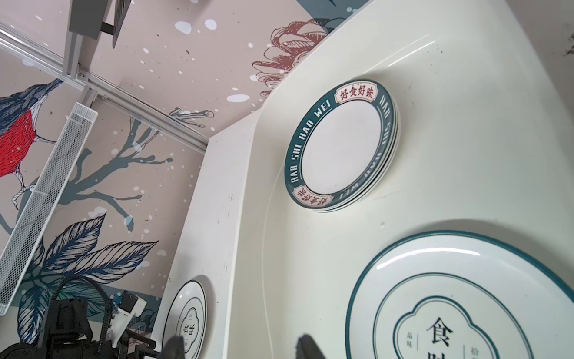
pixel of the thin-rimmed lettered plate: (478, 349)
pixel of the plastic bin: (500, 82)
